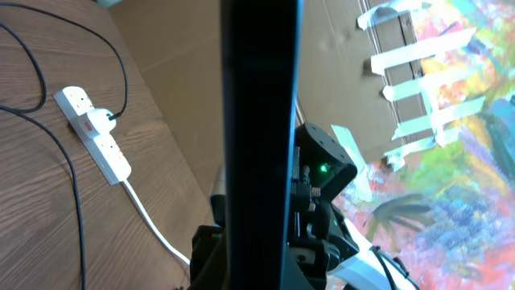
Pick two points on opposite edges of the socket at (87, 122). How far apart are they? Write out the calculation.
Real size ≈ 20.7 cm
Edge pixels: (65, 88), (124, 180)
Size in the image = √((124 - 65)² + (180 - 88)²) = 109 px
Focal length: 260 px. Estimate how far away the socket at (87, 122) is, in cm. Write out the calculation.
Depth = focal length × real size / size in the image = 260 × 20.7 / 109 = 49.4 cm
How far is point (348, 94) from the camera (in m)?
0.885
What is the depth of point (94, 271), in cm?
42.3
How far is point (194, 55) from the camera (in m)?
0.851
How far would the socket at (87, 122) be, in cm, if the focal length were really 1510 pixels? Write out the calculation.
Depth = focal length × real size / size in the image = 1510 × 20.7 / 109 = 286.8 cm
